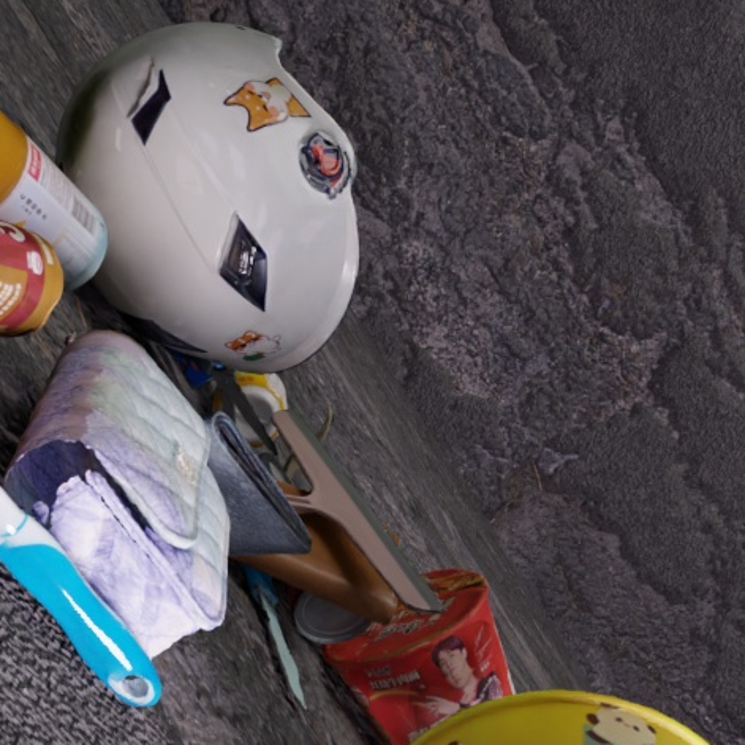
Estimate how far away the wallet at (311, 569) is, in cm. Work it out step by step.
Edge pixels: (240, 556), (386, 622)
True size ~ 11.6 cm
Size in pixels = sqrt((386 - 240)**2 + (622 - 556)**2) = 160 px
Focal length ~ 1450 px
Depth = focal length * true size / size in pixels = 1450 * 11.6 / 160 = 105.1 cm
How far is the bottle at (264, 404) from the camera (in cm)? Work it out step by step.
Edge pixels: (213, 404), (288, 404)
True size ~ 6.4 cm
Size in pixels = 288 - 213 = 75 px
Depth = focal length * true size / size in pixels = 1450 * 6.4 / 75 = 123.7 cm
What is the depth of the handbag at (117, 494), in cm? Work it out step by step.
Edge pixels: (40, 396), (226, 612)
True size ~ 15.1 cm
Size in pixels = sqrt((226 - 40)**2 + (612 - 396)**2) = 285 px
Depth = focal length * true size / size in pixels = 1450 * 15.1 / 285 = 76.8 cm
